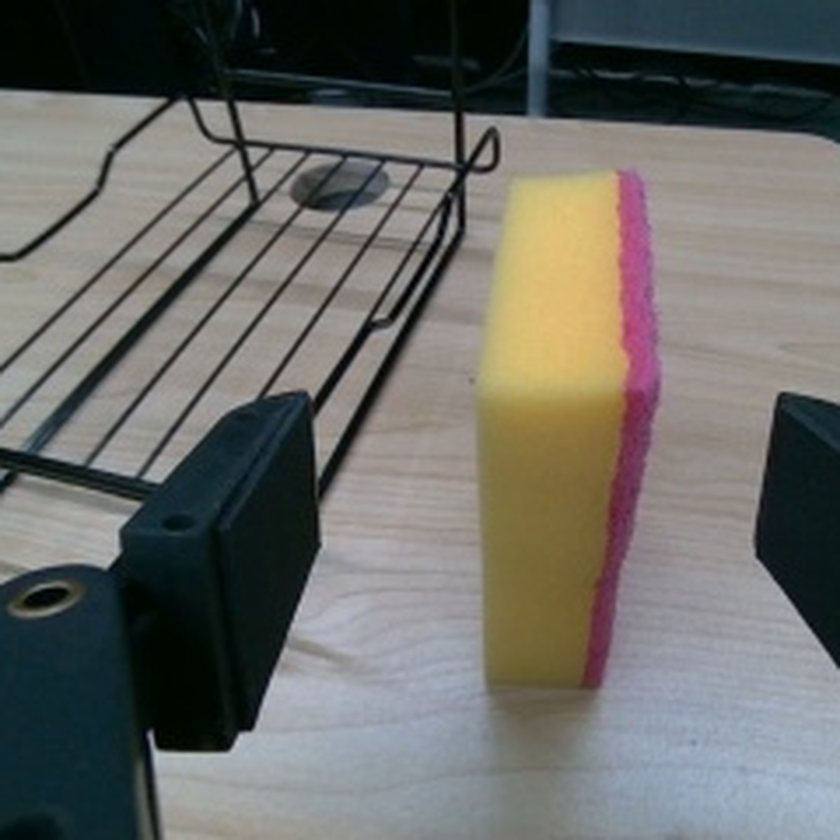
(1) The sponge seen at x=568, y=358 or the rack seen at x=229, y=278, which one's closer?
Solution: the sponge
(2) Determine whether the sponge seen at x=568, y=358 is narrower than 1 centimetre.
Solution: no
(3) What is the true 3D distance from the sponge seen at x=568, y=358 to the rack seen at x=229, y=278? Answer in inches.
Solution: 9.7 inches
